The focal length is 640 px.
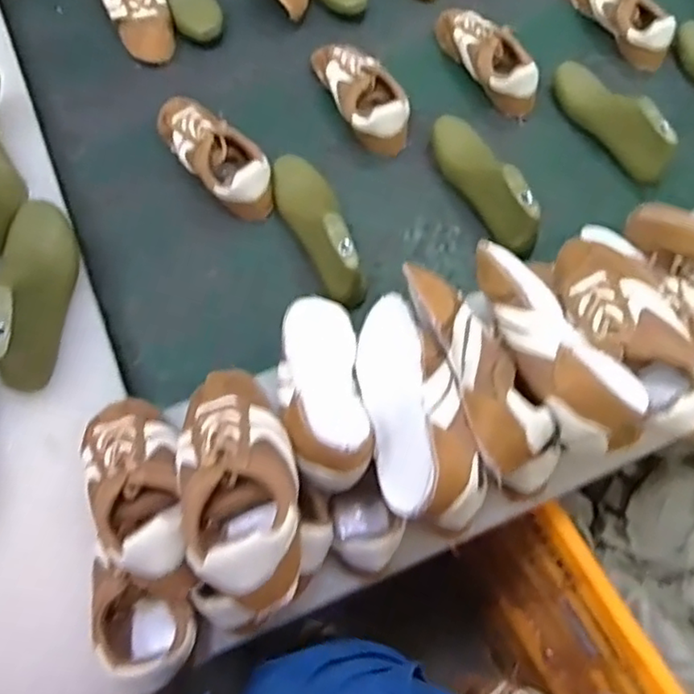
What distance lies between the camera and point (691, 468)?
0.840 m

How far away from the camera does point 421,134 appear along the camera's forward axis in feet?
2.981

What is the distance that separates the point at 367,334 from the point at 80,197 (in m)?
0.448

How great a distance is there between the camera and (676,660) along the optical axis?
0.743 metres

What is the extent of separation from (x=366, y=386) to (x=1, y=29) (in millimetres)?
827

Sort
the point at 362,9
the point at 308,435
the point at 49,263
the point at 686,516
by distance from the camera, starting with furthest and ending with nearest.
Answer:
the point at 362,9
the point at 686,516
the point at 49,263
the point at 308,435

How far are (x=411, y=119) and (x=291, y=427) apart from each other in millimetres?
559

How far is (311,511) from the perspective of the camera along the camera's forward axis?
1.846 feet

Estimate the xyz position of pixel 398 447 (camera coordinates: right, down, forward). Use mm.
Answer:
(44, 86, 544)

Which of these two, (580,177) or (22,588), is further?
(580,177)

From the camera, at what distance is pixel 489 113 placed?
0.940 metres

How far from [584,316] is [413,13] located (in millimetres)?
671

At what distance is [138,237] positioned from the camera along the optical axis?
80.3cm

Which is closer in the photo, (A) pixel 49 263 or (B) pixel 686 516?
(A) pixel 49 263

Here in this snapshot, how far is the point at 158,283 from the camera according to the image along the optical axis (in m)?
0.777

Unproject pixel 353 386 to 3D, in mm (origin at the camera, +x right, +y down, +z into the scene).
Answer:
(6, 36, 591)

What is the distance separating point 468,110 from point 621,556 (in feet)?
2.109

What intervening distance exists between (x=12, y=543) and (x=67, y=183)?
18.38 inches

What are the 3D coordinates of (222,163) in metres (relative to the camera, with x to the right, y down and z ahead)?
(-0.160, -0.236, 0.818)

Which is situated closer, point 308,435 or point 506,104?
point 308,435

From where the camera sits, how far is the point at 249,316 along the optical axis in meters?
0.770

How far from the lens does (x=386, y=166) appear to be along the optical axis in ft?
2.919

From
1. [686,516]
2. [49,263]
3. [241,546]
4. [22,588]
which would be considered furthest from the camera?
[686,516]
